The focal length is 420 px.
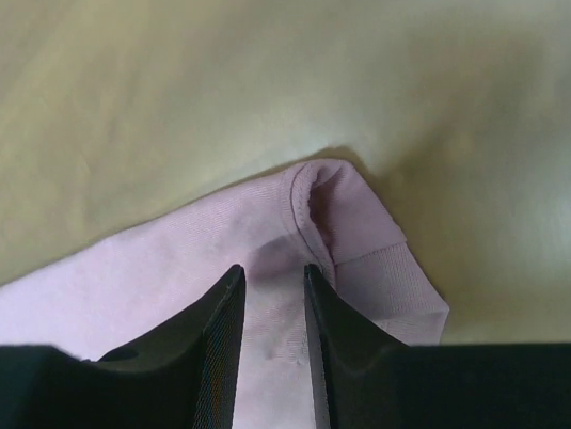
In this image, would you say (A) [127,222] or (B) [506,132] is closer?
(B) [506,132]

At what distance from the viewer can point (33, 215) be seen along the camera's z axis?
0.202m

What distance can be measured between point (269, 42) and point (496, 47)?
0.066m

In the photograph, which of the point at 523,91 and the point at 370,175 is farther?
the point at 370,175

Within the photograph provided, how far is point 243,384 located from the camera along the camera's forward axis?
0.597 feet

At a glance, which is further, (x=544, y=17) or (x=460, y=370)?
(x=544, y=17)

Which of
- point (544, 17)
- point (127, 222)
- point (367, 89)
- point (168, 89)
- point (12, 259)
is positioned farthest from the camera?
point (12, 259)

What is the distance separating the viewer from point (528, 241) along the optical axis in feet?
0.395

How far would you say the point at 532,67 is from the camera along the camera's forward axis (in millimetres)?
108

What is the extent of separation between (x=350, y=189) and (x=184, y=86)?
7.0 centimetres

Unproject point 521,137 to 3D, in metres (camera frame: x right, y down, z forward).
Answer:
(0.065, -0.021, 0.113)

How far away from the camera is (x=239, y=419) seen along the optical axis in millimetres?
188

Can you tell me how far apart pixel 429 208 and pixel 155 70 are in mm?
107

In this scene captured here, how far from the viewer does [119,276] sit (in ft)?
0.622

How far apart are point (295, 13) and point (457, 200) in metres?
0.075

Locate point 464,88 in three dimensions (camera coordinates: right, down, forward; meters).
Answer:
(0.050, -0.035, 0.116)

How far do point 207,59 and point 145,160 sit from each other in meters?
0.048

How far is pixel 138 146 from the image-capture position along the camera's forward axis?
16.5 cm

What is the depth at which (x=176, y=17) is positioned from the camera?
14.3 centimetres

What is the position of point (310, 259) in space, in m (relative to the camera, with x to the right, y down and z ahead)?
(0.009, 0.016, 0.149)

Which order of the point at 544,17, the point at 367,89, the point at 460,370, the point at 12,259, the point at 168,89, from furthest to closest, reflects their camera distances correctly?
the point at 12,259, the point at 168,89, the point at 367,89, the point at 544,17, the point at 460,370

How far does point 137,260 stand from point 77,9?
0.333ft

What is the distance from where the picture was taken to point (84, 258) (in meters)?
0.194
